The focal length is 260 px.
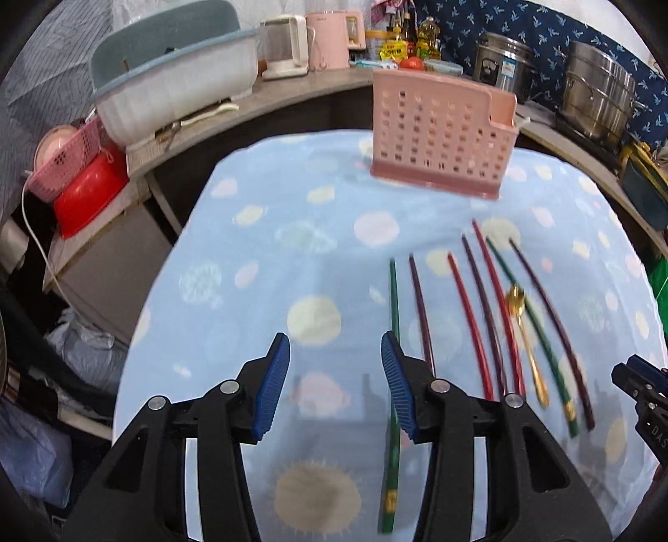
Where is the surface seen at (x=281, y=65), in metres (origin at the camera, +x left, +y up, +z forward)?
(0.162, 0.628, 0.589)

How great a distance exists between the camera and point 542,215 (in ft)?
0.88

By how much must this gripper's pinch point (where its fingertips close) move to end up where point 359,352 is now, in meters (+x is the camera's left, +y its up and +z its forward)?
(-0.020, -0.029, 0.064)

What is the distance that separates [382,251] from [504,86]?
0.93 metres

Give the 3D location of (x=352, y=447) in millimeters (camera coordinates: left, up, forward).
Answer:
(-13, -126, 150)

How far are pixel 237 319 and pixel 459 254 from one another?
0.744 ft

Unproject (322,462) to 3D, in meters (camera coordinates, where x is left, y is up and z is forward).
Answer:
(0.009, -0.136, 0.144)

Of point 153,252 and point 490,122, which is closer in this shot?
point 490,122

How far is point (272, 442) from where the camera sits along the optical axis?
154mm

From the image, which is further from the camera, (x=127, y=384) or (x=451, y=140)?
(x=451, y=140)

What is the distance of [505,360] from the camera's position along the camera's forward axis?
0.18m

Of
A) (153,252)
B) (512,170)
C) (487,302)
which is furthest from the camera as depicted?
(153,252)

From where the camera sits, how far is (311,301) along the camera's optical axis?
8.80 inches

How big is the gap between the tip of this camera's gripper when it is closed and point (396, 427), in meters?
0.10

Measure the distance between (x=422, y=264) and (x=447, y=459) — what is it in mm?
209

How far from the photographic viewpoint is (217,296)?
0.23 meters

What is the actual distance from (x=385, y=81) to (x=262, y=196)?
0.680 ft

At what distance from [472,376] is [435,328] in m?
0.05

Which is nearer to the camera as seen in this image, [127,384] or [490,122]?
[127,384]

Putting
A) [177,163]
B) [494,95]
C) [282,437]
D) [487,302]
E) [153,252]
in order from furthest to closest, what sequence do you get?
[153,252] > [177,163] > [494,95] > [487,302] > [282,437]

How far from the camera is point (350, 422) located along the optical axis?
162 mm

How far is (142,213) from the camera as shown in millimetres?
423

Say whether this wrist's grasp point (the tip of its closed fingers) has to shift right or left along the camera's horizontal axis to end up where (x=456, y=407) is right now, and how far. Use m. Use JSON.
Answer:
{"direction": "right", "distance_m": 0.037}

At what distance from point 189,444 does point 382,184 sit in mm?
352

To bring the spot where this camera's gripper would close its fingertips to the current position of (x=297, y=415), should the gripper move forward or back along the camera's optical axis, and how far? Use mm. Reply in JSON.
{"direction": "forward", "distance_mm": 37}

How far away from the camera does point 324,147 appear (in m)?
0.37

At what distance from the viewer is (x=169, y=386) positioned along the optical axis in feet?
0.58
